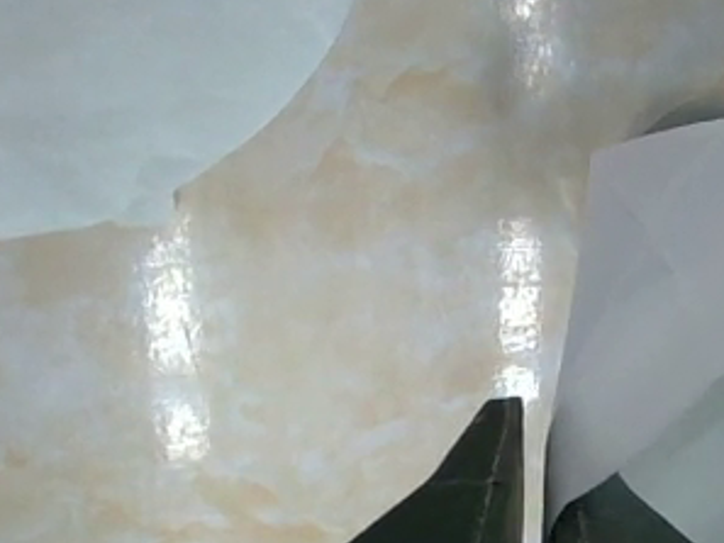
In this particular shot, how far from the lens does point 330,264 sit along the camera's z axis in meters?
0.307

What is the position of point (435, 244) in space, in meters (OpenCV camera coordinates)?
(0.024, -0.009, 0.312)

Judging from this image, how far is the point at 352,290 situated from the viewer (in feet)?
1.019

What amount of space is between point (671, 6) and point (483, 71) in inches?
2.70

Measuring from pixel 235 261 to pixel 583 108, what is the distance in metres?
0.122

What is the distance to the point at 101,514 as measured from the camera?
314 mm

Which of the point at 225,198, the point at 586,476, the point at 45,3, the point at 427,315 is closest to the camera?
the point at 586,476

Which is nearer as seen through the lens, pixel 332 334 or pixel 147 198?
pixel 147 198

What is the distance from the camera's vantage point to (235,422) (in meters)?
0.315

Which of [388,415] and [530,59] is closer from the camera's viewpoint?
[530,59]

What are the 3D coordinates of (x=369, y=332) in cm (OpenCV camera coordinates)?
(0.3, 2.0, 31.6)

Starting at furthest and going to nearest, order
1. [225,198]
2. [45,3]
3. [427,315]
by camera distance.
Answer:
[427,315]
[225,198]
[45,3]

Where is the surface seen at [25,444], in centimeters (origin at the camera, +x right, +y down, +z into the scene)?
(-9.9, 5.2, 30.3)

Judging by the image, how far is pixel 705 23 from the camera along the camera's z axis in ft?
1.017

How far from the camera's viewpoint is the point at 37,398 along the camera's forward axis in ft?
0.982

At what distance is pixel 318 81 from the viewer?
29.0 cm

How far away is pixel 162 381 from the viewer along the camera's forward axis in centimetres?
30.6

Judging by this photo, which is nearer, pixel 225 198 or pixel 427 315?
pixel 225 198

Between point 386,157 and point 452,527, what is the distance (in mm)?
215

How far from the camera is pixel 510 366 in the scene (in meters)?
0.331

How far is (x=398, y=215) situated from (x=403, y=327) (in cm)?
3.8

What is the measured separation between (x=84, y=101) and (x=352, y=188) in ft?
0.258

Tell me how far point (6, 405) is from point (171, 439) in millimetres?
48
